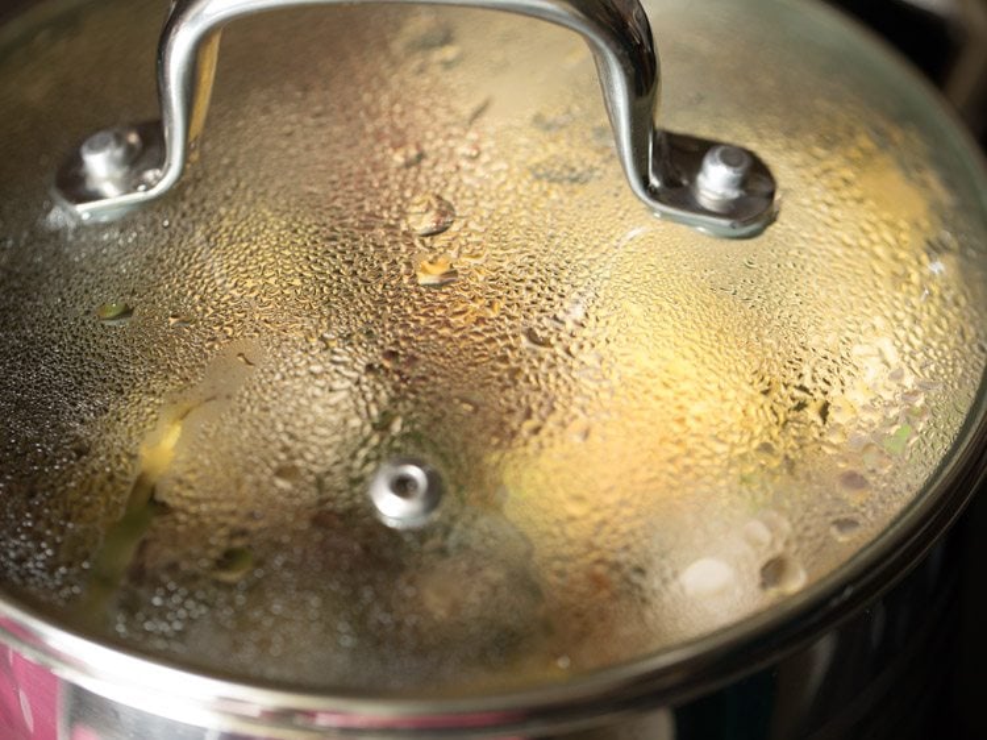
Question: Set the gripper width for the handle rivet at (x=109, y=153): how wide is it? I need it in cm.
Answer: 1.1 cm

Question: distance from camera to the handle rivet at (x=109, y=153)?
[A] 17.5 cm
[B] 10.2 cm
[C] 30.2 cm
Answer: C

